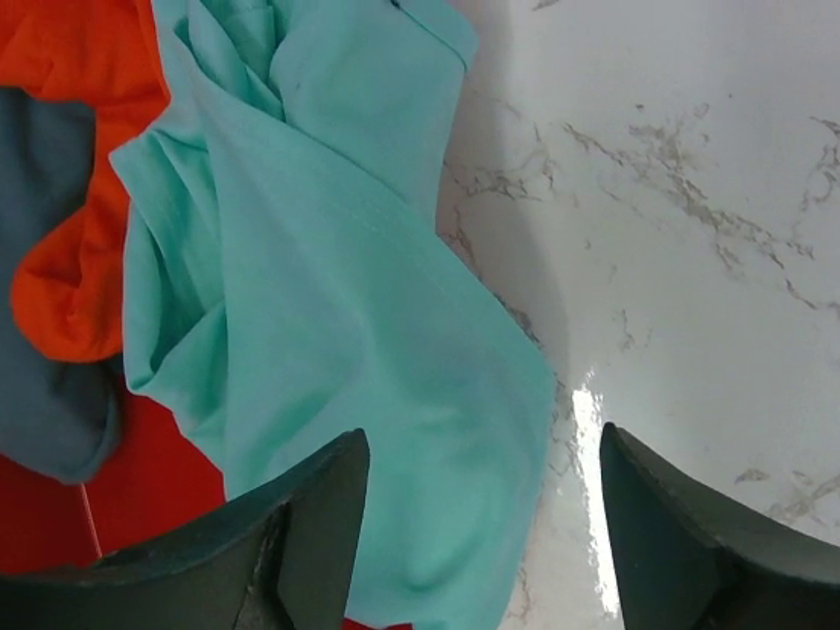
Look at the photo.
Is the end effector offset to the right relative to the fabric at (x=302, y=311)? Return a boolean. True
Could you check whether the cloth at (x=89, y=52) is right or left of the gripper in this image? Left.
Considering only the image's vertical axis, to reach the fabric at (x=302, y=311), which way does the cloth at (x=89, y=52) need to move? Down.
